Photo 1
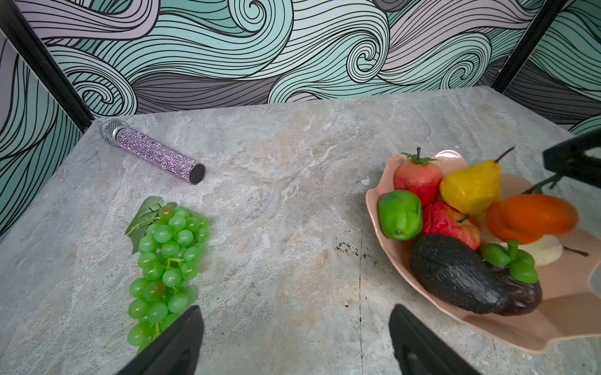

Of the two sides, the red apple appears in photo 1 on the right.
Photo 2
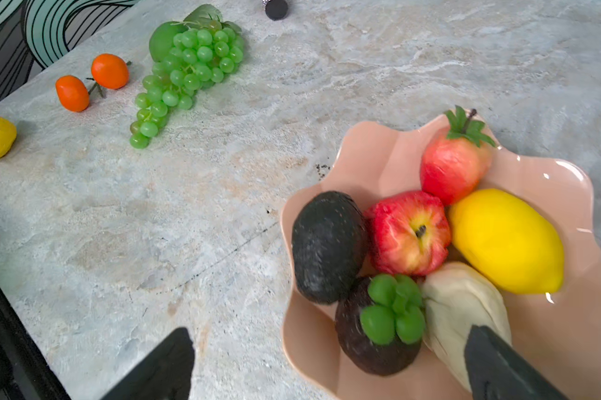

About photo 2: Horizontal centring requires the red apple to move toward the left.
